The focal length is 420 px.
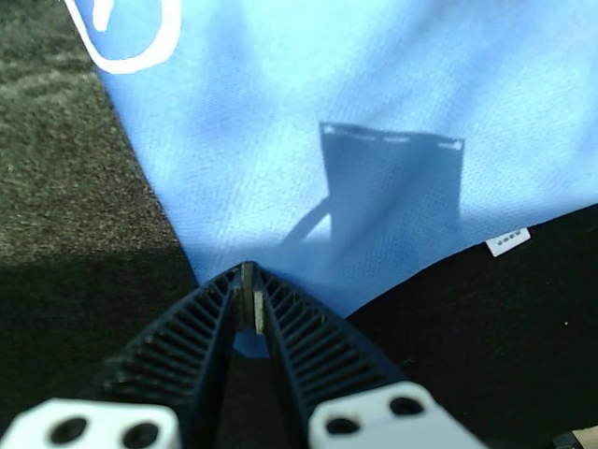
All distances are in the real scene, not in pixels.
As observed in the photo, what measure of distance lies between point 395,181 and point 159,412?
3.69 inches

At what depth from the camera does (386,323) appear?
6.74 inches

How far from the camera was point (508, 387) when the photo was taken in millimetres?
185

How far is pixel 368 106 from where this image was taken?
0.409 ft

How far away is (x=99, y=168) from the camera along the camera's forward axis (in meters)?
0.133

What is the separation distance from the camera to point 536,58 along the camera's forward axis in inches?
4.93

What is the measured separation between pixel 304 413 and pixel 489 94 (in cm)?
10.6

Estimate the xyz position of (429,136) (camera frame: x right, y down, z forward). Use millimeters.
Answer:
(43, -25, 131)

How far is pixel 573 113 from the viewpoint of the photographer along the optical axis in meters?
0.131

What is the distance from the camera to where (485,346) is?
176 mm

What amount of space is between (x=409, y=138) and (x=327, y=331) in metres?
0.065

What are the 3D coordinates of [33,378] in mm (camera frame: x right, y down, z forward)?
(-100, 62, 166)

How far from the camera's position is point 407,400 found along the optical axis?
79 millimetres

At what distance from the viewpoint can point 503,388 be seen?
18.5cm

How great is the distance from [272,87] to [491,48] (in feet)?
0.211

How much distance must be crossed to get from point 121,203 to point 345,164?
0.240 feet

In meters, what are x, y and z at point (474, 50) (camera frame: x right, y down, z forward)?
(0.053, -0.048, 0.123)

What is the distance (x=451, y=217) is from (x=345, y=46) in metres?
0.065
